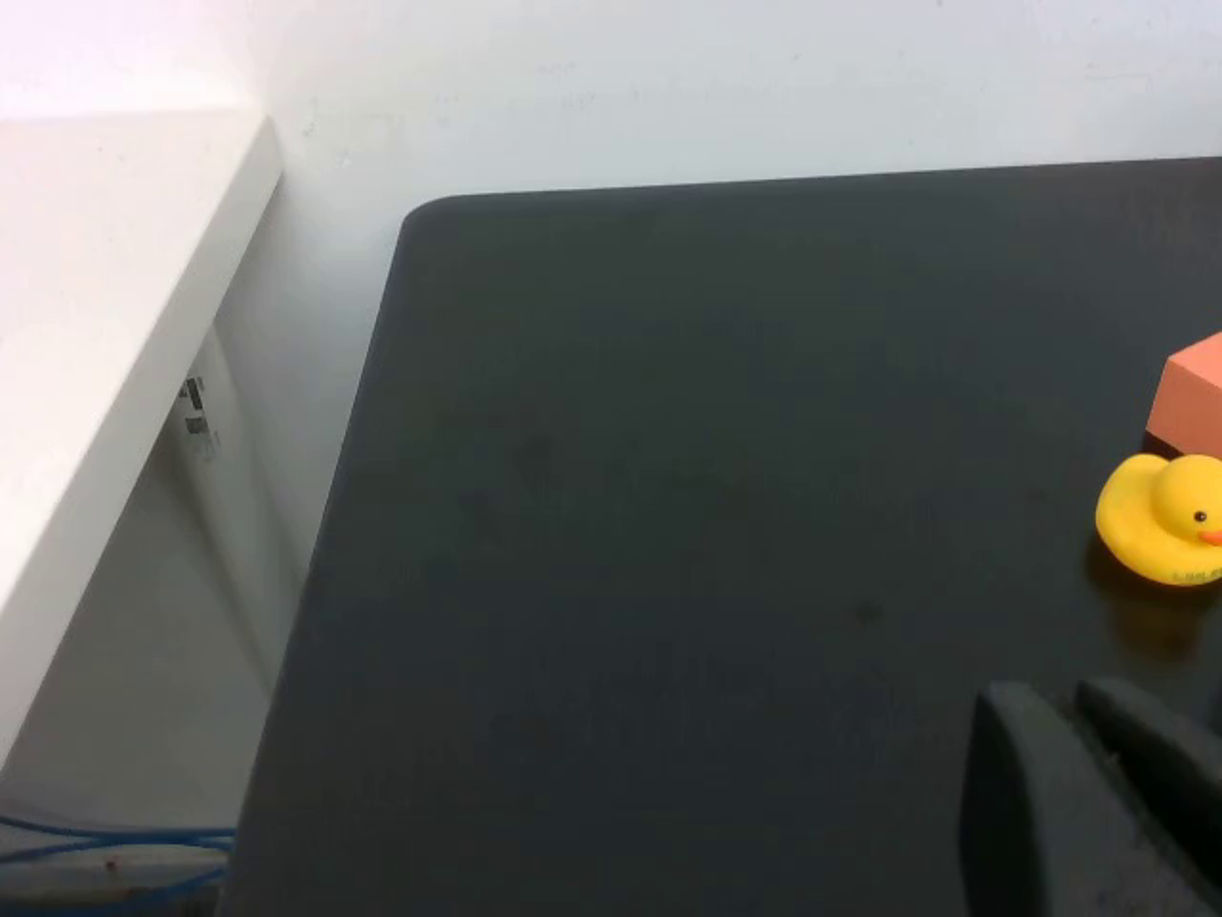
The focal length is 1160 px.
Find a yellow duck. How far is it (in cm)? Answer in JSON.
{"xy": [1159, 507], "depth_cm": 42.9}
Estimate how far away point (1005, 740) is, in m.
0.104
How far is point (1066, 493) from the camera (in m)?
0.478
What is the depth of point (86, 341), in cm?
53.9
